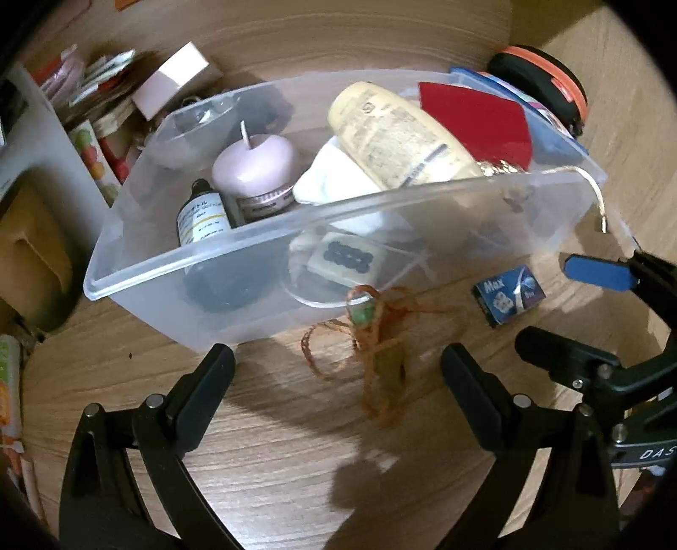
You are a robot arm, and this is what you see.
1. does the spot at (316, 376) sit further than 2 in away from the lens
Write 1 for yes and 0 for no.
1
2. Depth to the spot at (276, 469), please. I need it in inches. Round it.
3 in
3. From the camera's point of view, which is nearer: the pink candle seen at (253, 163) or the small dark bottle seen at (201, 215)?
the small dark bottle
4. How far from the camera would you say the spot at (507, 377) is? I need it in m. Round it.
0.10 m
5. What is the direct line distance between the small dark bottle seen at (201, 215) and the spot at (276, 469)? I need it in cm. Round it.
12 cm
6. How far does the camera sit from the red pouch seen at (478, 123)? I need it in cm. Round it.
12 cm
